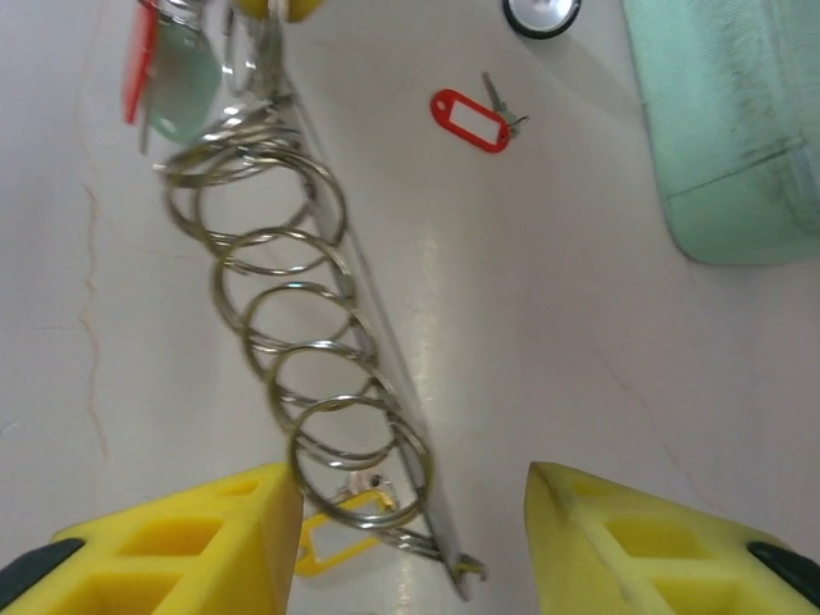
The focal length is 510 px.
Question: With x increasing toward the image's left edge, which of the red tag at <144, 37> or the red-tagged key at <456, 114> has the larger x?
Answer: The red tag

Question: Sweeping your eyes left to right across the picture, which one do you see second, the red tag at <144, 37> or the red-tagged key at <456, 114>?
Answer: The red-tagged key

